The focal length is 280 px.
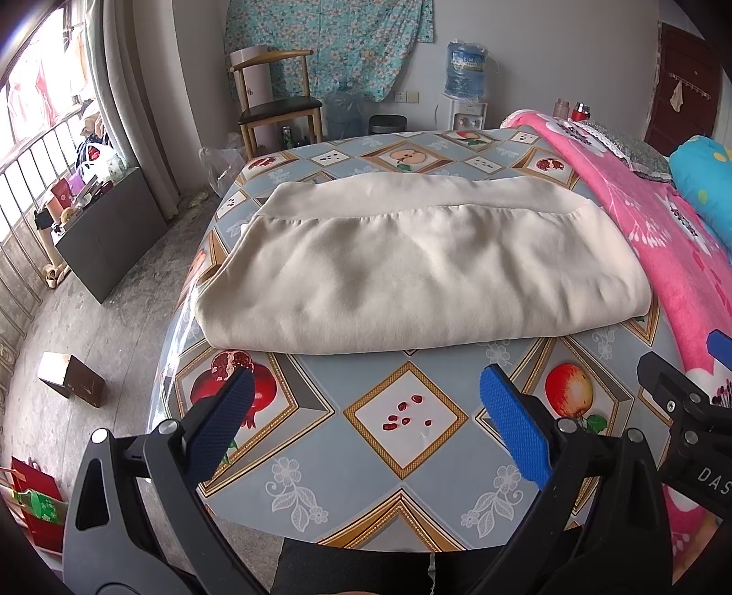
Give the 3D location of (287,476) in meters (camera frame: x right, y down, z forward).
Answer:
(-0.058, 0.133, 0.164)

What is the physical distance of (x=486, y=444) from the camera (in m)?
0.173

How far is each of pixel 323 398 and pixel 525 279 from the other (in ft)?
0.685

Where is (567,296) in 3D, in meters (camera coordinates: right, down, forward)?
(0.189, 0.005, 0.219)

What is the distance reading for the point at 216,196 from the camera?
1362mm

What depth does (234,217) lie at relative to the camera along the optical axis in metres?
0.376

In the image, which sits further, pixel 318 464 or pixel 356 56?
pixel 356 56

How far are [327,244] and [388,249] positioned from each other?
0.062 metres

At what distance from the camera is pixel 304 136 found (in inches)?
66.77

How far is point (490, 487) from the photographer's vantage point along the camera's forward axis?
15.0 cm

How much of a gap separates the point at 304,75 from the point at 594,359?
1.689 meters

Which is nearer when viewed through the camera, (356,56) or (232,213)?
(232,213)

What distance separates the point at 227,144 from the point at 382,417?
1.824 meters

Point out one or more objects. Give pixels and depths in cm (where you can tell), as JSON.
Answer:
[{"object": "cardboard box", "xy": [71, 379]}, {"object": "large cream garment", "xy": [421, 270], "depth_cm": 25.4}, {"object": "patterned table", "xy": [403, 458], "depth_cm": 17.2}]

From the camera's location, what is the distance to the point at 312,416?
0.640ft

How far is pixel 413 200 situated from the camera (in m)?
0.319

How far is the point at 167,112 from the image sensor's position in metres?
1.029

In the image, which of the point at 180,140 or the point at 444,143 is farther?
the point at 180,140
